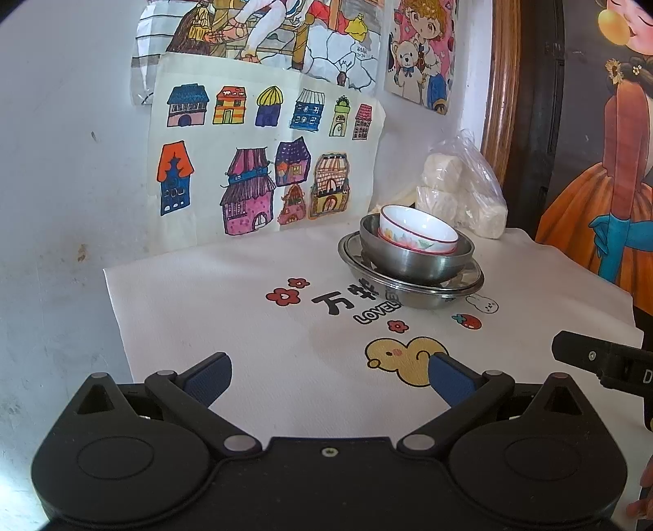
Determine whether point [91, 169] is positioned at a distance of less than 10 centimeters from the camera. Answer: Nope.
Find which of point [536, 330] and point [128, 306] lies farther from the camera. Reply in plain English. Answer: It's point [536, 330].
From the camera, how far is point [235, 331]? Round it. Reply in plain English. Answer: Estimated at 23 centimeters.
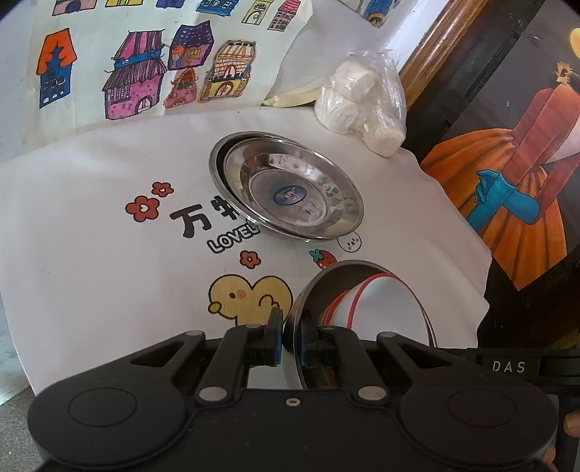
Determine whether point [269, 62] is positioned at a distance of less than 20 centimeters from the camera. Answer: Nope.
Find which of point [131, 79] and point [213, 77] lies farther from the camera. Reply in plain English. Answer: It's point [213, 77].
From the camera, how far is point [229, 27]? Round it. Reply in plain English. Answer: Estimated at 25 centimeters.
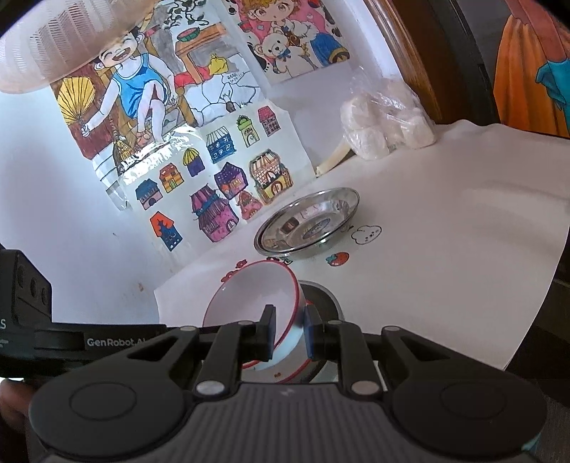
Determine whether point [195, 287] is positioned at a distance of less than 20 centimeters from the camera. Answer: Nope.
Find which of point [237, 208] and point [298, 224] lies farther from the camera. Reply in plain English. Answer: It's point [237, 208].
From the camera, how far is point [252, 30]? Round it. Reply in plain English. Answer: Estimated at 43 centimeters.
